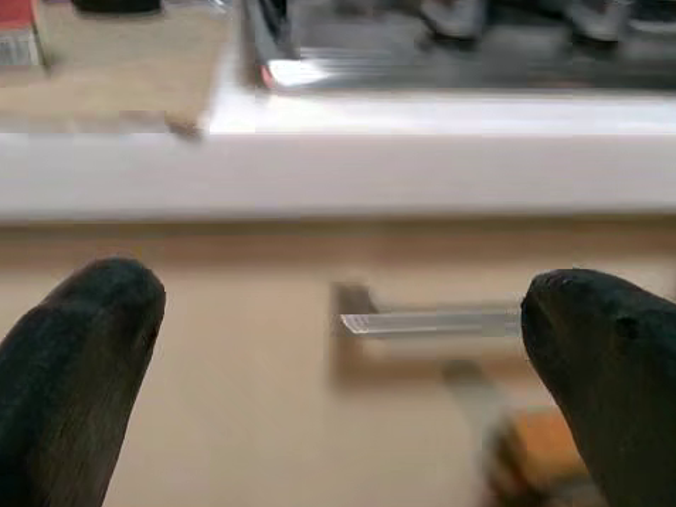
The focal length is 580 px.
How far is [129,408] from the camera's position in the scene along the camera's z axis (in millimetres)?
91

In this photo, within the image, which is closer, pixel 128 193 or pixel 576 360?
pixel 576 360

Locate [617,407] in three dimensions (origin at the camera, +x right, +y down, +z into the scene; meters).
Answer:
(0.037, 0.021, 0.079)

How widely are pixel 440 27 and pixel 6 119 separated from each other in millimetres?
215

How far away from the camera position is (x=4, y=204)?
226 millimetres

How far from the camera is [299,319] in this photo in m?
0.29

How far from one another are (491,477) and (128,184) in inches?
11.22

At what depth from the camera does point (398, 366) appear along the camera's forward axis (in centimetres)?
31.7

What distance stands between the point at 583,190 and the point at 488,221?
0.04 meters

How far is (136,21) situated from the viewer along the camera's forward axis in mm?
421

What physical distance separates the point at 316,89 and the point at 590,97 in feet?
0.42

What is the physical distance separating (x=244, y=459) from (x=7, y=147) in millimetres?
225

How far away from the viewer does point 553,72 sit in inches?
11.01

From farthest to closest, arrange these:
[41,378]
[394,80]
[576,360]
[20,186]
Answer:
[394,80]
[20,186]
[576,360]
[41,378]

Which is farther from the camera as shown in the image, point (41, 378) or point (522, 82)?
point (522, 82)

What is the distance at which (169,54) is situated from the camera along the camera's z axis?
0.33 m

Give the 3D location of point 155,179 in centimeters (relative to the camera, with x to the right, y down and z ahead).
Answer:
(-7.5, -3.1, 22.8)

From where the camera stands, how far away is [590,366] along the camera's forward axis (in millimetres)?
86

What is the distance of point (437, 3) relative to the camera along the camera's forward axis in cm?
30.7

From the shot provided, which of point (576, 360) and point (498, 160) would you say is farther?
point (498, 160)

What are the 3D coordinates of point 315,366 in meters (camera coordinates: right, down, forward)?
(-0.013, 0.061, 0.312)

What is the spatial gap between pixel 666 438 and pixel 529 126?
7.41 inches

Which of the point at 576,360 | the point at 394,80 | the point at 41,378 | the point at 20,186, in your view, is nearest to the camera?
the point at 41,378
